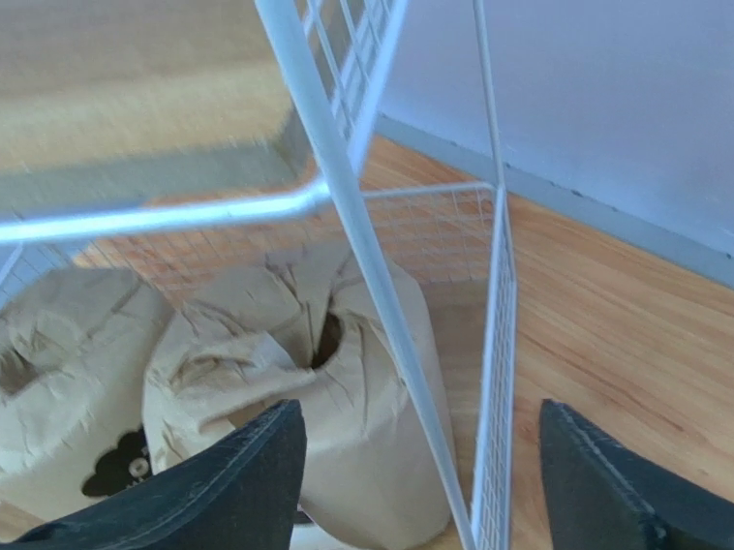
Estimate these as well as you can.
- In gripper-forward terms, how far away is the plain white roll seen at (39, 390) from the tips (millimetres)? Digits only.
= 63
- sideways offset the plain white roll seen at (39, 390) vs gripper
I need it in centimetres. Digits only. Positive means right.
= -15.3
